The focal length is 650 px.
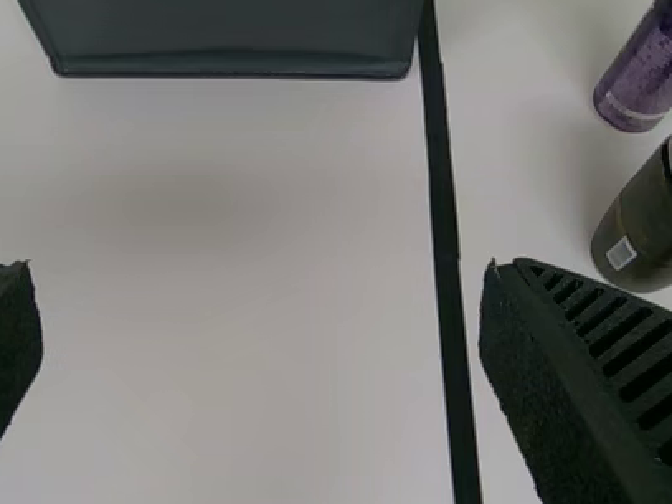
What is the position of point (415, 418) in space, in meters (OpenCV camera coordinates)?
(0.051, 0.108, 0.426)

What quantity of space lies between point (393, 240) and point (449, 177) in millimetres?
70

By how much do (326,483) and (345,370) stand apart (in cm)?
7.2

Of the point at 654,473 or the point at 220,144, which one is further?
the point at 220,144

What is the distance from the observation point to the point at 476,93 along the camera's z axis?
0.53m

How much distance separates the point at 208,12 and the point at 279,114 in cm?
9.9

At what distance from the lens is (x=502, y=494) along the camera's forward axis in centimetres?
41.2

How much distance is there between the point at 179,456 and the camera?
40.7 cm

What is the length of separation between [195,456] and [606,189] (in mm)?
358

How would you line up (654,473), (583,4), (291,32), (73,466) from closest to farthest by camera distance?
(654,473) < (73,466) < (291,32) < (583,4)

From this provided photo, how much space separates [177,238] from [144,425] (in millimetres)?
132

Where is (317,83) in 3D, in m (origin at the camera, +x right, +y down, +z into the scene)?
(-0.015, -0.138, 0.528)

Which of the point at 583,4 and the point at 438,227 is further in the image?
the point at 583,4

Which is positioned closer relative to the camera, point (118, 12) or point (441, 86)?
point (118, 12)

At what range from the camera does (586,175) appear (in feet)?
1.67

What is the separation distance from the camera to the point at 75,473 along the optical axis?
399mm

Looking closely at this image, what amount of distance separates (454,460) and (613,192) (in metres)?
0.24

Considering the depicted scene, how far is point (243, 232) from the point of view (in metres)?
0.47

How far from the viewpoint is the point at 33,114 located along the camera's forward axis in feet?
1.64

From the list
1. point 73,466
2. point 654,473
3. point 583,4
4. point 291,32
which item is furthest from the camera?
point 583,4

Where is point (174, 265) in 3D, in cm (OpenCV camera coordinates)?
(-11.5, 0.9, 45.8)

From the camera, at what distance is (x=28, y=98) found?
1.662ft

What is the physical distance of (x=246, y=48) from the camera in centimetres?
49.4
